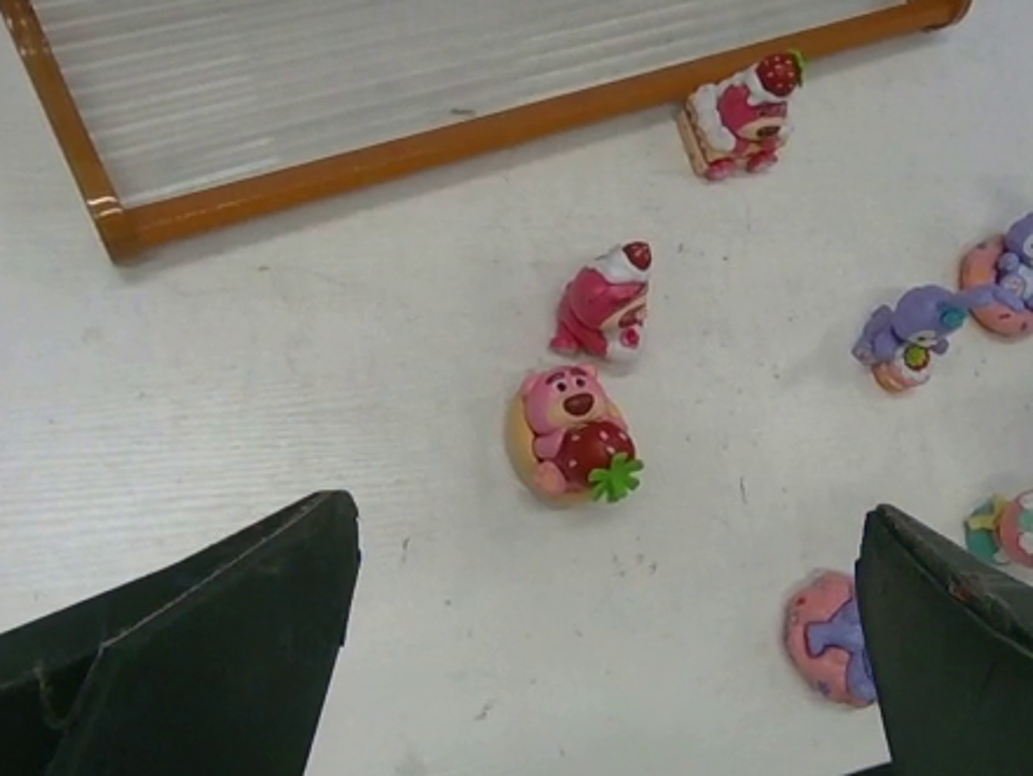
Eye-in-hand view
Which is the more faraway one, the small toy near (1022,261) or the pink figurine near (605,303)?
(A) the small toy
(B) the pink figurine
(A)

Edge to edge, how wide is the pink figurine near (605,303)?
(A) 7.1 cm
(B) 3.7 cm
(B)

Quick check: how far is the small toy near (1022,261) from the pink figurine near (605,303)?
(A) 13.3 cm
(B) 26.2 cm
(B)

